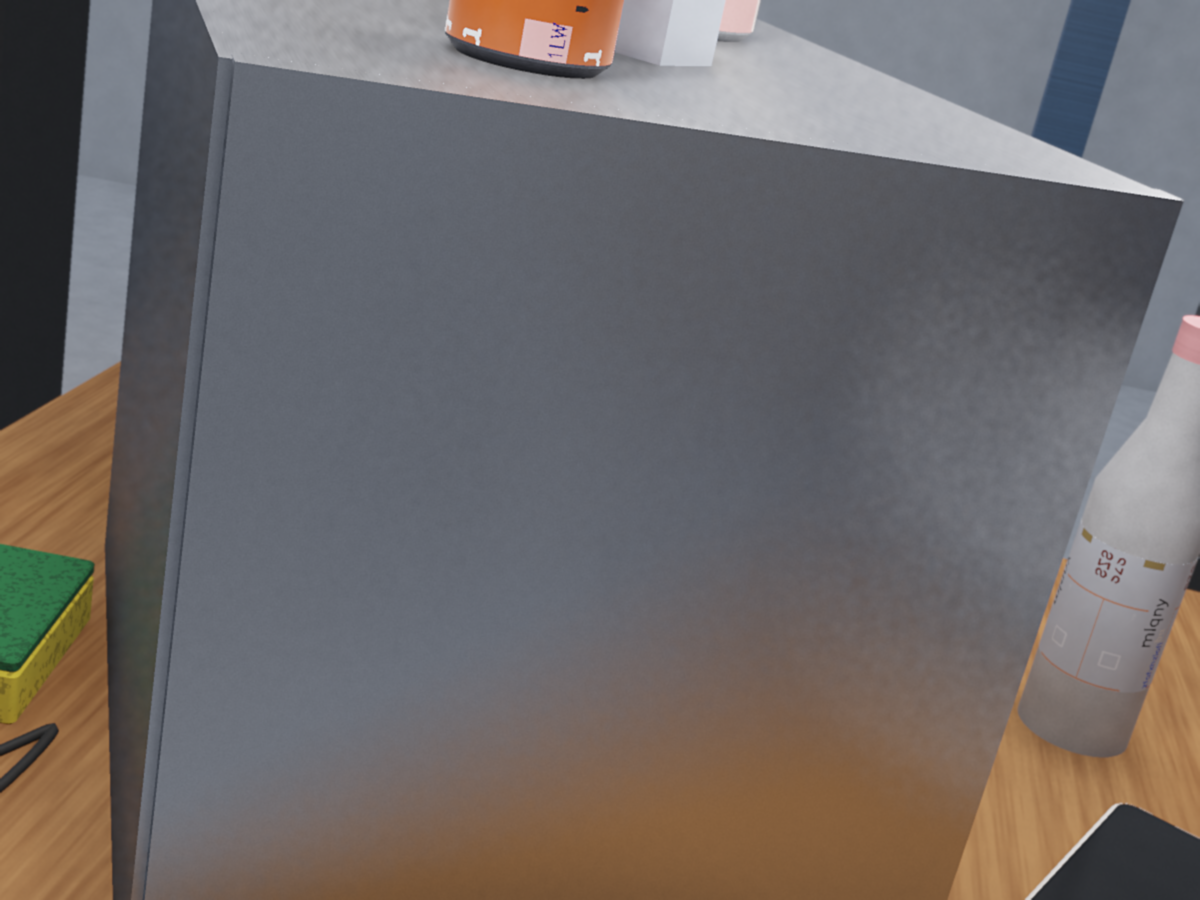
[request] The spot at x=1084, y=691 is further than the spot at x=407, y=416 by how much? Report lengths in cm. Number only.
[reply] 36.6
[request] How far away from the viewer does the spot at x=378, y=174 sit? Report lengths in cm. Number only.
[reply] 40.9
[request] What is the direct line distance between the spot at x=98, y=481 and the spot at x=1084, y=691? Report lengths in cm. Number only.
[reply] 55.6
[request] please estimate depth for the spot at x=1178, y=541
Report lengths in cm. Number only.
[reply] 77.1
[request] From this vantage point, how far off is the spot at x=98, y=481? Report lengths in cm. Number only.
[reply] 88.8
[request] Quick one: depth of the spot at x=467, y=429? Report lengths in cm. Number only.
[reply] 44.7
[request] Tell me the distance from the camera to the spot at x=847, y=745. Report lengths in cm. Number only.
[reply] 53.8
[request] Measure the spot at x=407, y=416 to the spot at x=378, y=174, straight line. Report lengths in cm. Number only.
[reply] 7.0
